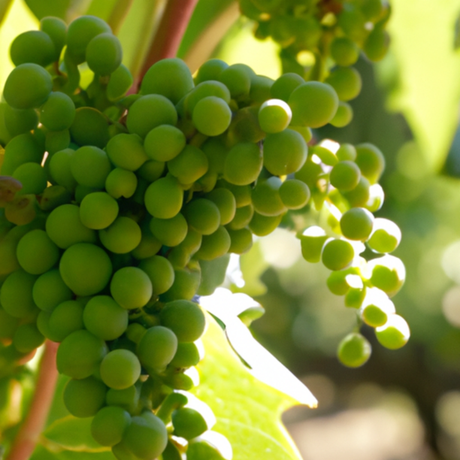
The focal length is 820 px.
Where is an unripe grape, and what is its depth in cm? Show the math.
Pixel: (80, 354)
Edge pixels: (58, 371), (102, 339)
Apparent size = sqrt((102 - 58)**2 + (371 - 339)**2) = 54 px
Actual size ~ 1.2 cm
Distance from the camera = focal length * actual size / apparent size = 820 * 1.2 / 54 = 18.2 cm
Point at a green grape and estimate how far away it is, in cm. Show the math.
Pixel: (85, 268)
Edge pixels: (67, 248), (102, 288)
Apparent size = sqrt((102 - 67)**2 + (288 - 248)**2) = 53 px
Actual size ~ 1.3 cm
Distance from the camera = focal length * actual size / apparent size = 820 * 1.3 / 53 = 20.1 cm
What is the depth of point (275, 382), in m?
0.25
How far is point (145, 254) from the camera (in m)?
0.20
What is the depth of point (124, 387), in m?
0.19
